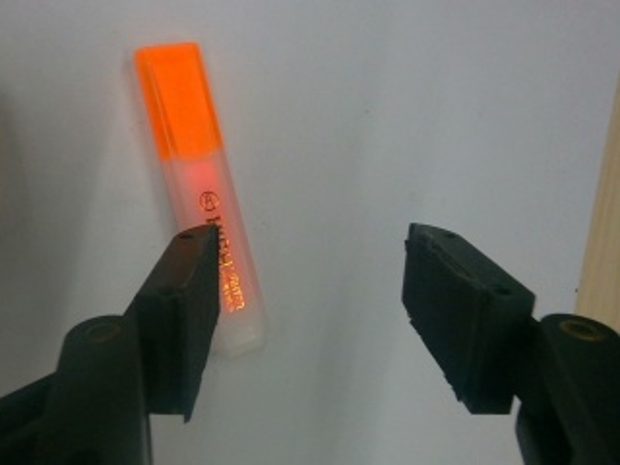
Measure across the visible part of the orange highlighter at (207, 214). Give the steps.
True size: about 11.7 cm
Edge pixels: (164, 46), (242, 350)
Apparent size = sqrt((242 - 164)^2 + (350 - 46)^2) = 314 px
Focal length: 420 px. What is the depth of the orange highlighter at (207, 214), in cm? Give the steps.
Depth = focal length * true size / apparent size = 420 * 11.7 / 314 = 15.6 cm
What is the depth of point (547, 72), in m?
0.242
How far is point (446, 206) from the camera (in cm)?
21.6
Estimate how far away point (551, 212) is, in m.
0.249
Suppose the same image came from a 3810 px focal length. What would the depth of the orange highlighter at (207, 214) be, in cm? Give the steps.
Depth = focal length * true size / apparent size = 3810 * 11.7 / 314 = 142.0 cm
